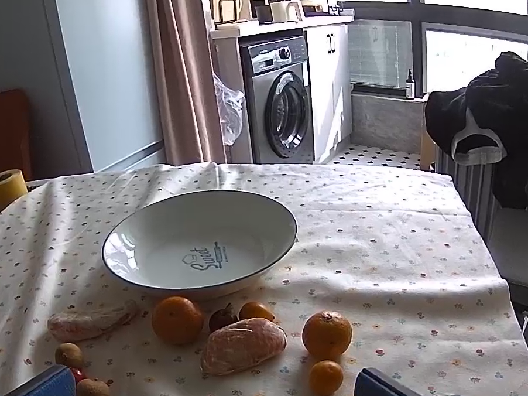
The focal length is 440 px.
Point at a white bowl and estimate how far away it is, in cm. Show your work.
Location: (205, 244)
Edge pixels: (103, 261), (296, 229)
Size in the image = √((296 - 103)² + (261 - 229)²) = 196 px
Physical size ≈ 20.1 cm
Distance = focal length × physical size / size in the image = 440 × 20.1 / 196 = 45.1 cm
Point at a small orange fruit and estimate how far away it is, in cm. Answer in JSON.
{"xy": [325, 379], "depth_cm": 29.9}
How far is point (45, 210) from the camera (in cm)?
65.1
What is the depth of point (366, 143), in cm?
280.8
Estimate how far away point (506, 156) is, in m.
1.009
